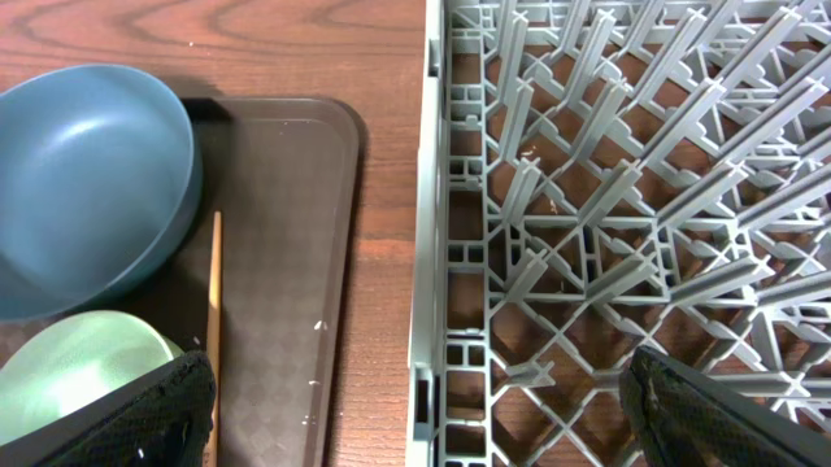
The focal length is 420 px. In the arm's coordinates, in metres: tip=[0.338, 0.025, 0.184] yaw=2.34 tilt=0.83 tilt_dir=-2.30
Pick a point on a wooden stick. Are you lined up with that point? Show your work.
Wooden stick: at (214, 289)
Where the gripper would land if it went straight down: (428, 397)
Offset right in the image ≈ -0.158 m
Offset up in the image ≈ 0.074 m
Image right, in the arm's axes = (cos(yaw), sin(yaw)) = (cos(2.34), sin(2.34)) = (-0.696, 0.718)
Image up, in the arm's axes = (-sin(yaw), cos(yaw)) = (-0.718, -0.696)
Move = offset right × image right + offset up × image up = -0.158 × (-0.696, 0.718) + 0.074 × (-0.718, -0.696) = (0.057, -0.165) m
Target = tip + move = (0.338, 0.025) + (0.057, -0.165) = (0.395, -0.140) m
Length of the move = √(0.057² + (-0.165)²) = 0.175 m
Lined up (within 0.02 m)? 0.175 ≥ 0.02, so no
